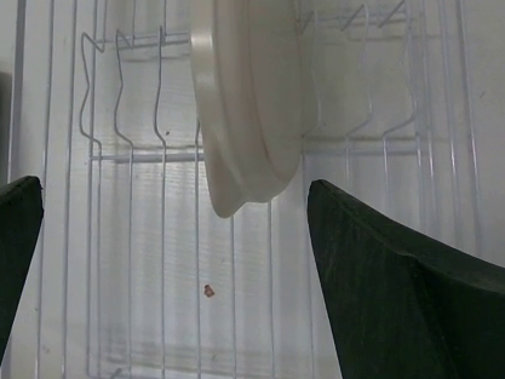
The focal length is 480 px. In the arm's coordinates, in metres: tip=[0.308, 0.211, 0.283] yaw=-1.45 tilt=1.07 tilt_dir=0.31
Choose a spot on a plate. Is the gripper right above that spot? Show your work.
Plate: at (246, 64)
Spot straight below the gripper: (259, 198)
Error right in the picture: about 0.006 m (measured in the arm's xy plane; from this camera angle, the point appears left of the landing spot)
Error up in the picture: about 0.064 m
Picture right, in the arm's axes = (cos(yaw), sin(yaw)) = (cos(-1.45), sin(-1.45)) = (0.121, -0.993)
Picture up, in the arm's axes = (-sin(yaw), cos(yaw)) = (0.993, 0.121)
Move = error right * picture right + error up * picture up = 0.006 * (0.121, -0.993) + 0.064 * (0.993, 0.121) = (0.064, 0.002) m
New position = tip + move = (0.308, 0.211) + (0.064, 0.002) = (0.372, 0.213) m
Distance to move = sqrt(0.064^2 + 0.002^2) = 0.064 m
Lined up (within 0.02 m)? 0.064 >= 0.02, so no
